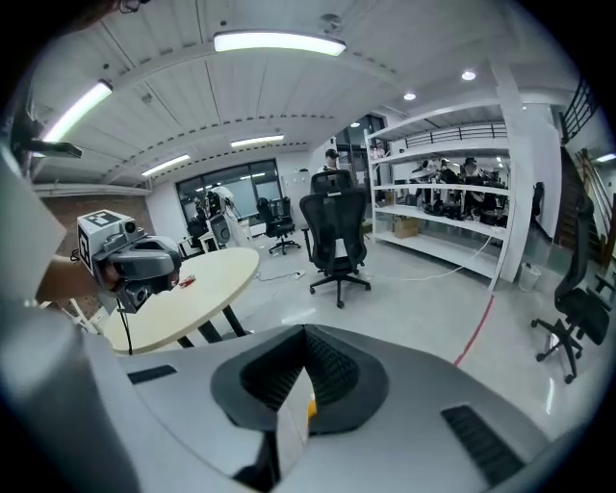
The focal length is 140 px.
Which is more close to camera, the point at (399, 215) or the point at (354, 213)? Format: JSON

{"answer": "point at (354, 213)"}

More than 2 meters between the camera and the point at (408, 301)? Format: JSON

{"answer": false}

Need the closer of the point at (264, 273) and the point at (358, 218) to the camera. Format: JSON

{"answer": "point at (358, 218)"}

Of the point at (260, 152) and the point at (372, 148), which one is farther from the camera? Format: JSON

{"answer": "point at (260, 152)"}

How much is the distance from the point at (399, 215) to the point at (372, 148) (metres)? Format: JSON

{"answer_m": 1.24}

